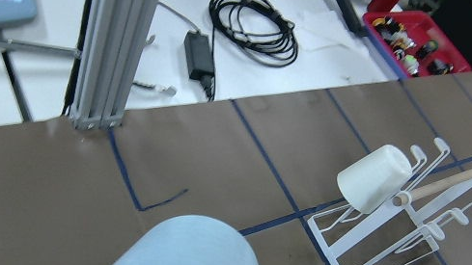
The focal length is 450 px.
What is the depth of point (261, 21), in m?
1.230
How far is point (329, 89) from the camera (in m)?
1.006
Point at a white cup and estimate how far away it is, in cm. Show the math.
Pixel: (377, 175)
Endpoints: (346, 199), (402, 154)
Size in pixels = √((402 - 346)² + (199 - 154)²) = 72 px
True size ≈ 9.6 cm
Depth = focal length × true size / size in pixels = 450 × 9.6 / 72 = 60.0 cm
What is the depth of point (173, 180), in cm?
66.7
